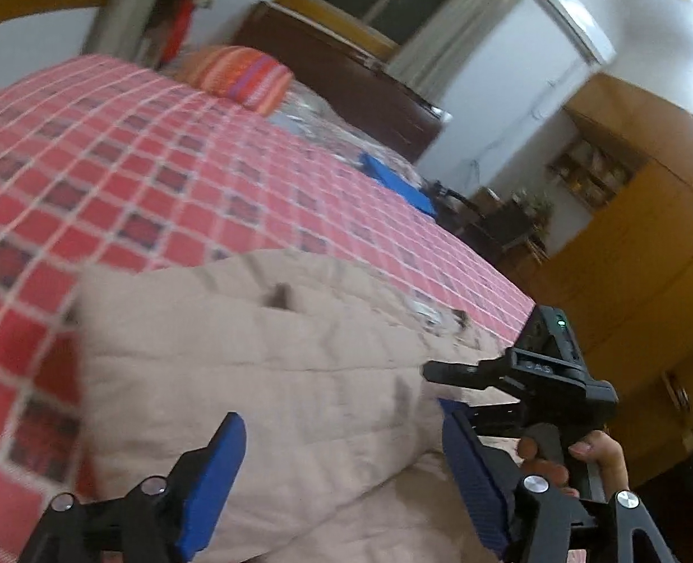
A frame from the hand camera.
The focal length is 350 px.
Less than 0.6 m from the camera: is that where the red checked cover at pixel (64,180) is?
yes
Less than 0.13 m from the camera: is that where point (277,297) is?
no
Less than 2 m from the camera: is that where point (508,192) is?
no
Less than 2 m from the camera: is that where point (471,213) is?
no
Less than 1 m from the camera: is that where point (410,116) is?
no
